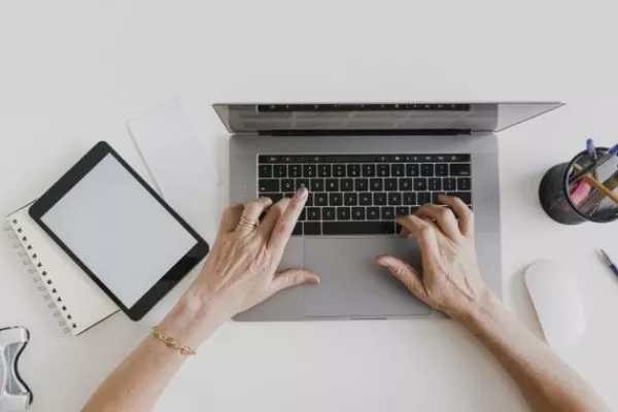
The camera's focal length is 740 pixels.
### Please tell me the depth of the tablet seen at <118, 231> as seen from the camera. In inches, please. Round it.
37 inches

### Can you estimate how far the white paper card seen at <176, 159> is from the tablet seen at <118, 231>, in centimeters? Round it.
12 centimeters

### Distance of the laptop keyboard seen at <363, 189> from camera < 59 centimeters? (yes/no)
no

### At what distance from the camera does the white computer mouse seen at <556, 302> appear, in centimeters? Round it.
93 centimeters

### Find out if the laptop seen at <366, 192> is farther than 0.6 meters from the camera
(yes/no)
yes

